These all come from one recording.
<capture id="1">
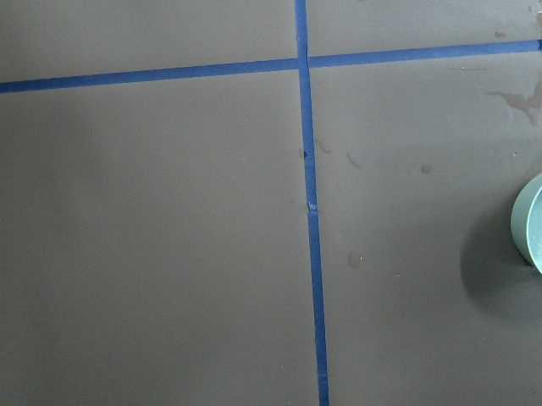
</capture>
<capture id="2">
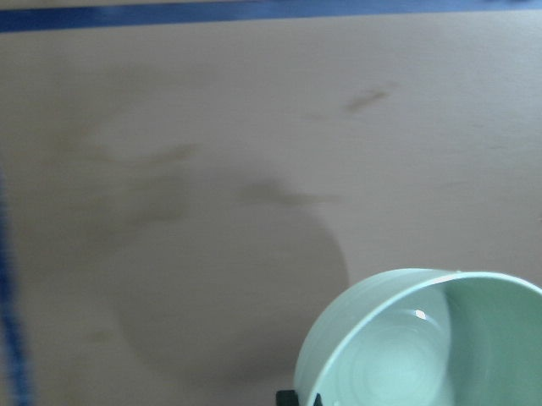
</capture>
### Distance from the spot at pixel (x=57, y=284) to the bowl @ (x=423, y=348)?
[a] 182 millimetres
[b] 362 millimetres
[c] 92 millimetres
[a]

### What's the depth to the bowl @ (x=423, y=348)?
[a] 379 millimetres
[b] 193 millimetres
[b]

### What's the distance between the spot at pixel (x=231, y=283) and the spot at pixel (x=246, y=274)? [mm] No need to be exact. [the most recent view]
10 millimetres

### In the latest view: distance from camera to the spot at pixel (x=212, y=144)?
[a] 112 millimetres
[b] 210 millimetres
[b]

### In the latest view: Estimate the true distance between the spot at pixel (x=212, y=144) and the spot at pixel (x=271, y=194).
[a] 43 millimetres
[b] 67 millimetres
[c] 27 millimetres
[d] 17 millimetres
[a]

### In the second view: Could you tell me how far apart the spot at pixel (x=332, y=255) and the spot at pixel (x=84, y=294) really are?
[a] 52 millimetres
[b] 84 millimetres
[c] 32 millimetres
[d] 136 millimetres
[d]

